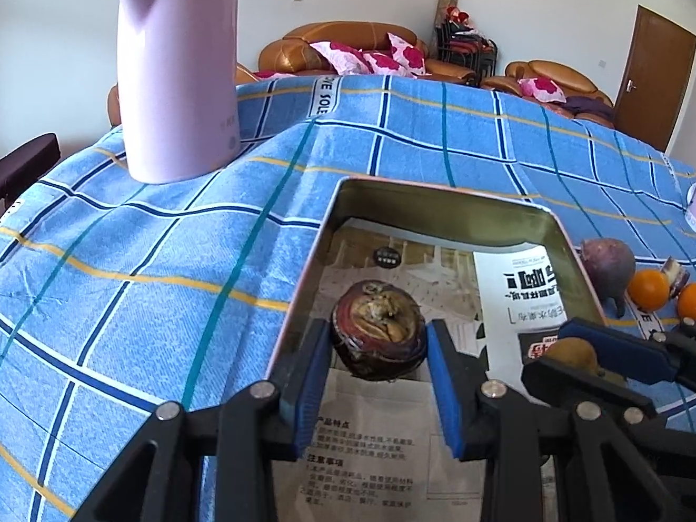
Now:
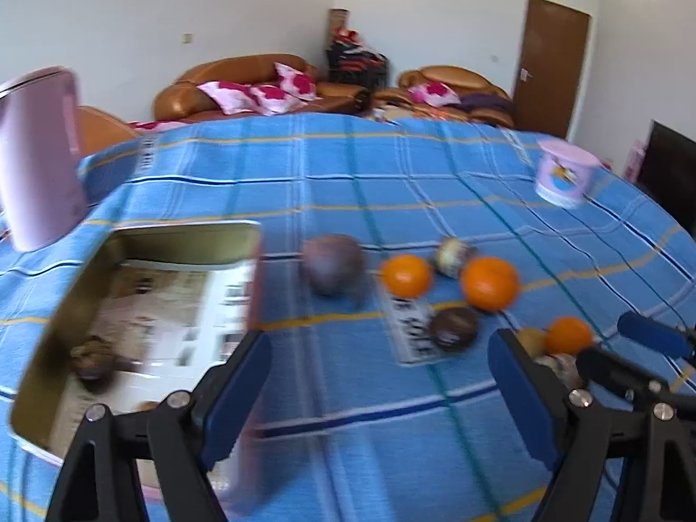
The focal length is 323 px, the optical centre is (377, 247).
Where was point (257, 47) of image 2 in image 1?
[368, 15]
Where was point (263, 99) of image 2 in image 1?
[376, 66]
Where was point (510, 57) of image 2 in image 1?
[620, 66]
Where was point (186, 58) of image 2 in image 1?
[295, 16]
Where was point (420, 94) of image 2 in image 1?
[529, 88]
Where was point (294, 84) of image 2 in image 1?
[405, 57]
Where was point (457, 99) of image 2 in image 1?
[564, 99]
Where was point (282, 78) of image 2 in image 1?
[395, 49]
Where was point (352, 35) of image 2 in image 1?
[463, 17]
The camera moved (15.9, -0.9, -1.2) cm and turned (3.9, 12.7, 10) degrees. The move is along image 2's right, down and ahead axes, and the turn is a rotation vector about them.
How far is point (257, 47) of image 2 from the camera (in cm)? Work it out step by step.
In image 1: (368, 15)
Lens distortion: too large to triangulate
Estimated depth ~ 268.3 cm
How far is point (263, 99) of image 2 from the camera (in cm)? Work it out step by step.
In image 1: (376, 66)
Lens distortion: too large to triangulate
Estimated depth ~ 221.4 cm
